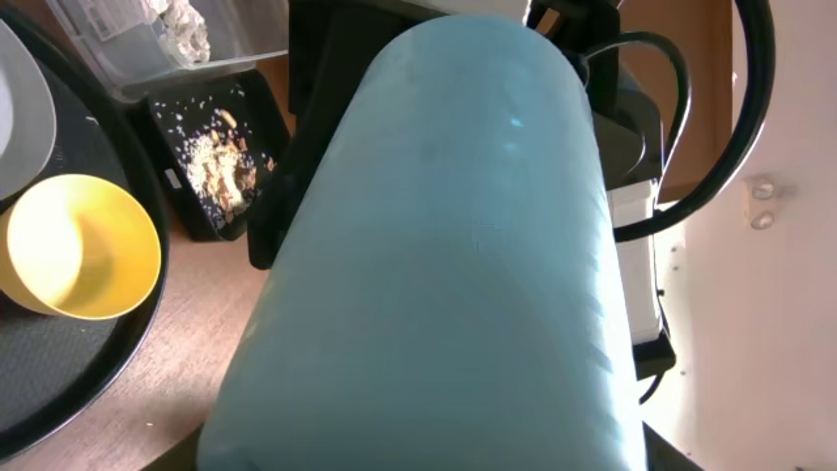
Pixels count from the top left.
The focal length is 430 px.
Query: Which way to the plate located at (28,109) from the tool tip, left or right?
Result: Left, I think.
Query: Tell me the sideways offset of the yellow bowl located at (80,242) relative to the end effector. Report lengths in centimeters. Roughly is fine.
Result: Looks like 30 centimeters left.
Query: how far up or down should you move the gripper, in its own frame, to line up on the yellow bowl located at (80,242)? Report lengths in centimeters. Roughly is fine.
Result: Go 10 centimeters down.
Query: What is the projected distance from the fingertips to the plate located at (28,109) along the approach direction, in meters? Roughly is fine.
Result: The plate located at (28,109) is 0.29 meters ahead.
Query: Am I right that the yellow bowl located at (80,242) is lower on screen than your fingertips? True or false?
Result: False.
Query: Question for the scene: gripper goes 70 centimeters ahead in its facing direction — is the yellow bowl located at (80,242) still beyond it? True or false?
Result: False
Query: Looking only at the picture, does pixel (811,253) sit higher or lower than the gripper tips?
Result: Pixel (811,253) is higher in the picture.
